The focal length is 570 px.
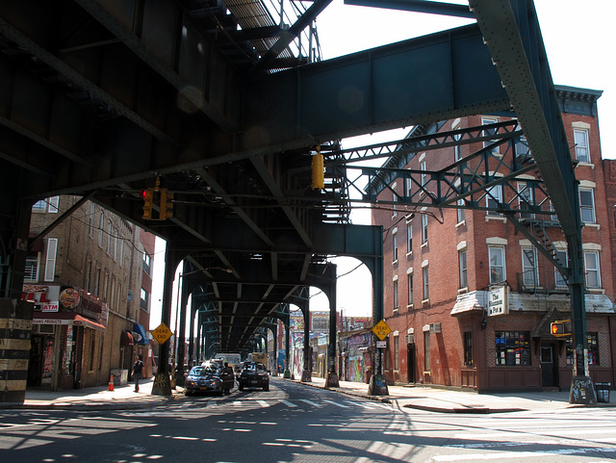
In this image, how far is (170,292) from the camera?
27203 mm

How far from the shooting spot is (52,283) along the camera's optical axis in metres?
26.4

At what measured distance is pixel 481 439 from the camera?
10.7m

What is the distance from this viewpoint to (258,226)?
23.2 m

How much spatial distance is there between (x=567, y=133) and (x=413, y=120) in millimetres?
21990

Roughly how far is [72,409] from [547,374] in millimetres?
22457

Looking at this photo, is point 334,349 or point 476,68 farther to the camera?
point 334,349

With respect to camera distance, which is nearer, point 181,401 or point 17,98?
point 17,98

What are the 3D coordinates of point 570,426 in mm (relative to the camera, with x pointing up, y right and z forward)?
(-4422, 5937, 12906)

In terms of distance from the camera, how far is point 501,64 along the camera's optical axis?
10.0 metres

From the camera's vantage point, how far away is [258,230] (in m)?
23.0

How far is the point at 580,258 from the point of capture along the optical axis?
2173 cm

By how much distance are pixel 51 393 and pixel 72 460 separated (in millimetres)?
18461

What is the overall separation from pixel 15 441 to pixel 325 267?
29338 millimetres

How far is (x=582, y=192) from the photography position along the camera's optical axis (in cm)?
3105

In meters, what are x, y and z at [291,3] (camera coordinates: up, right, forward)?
(5.15, -0.38, 12.88)

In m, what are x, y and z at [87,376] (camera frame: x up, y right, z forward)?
(-7.81, -11.86, 30.62)

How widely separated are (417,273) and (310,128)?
2600 cm

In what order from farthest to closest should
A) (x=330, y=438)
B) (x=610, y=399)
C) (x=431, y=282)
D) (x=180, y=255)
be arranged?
(x=431, y=282) → (x=180, y=255) → (x=610, y=399) → (x=330, y=438)

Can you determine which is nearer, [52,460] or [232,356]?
[52,460]

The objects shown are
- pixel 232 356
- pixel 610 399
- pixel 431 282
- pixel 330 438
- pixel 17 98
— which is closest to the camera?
pixel 330 438

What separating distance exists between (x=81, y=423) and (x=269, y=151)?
25.6 ft

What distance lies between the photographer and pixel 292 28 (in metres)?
11.6
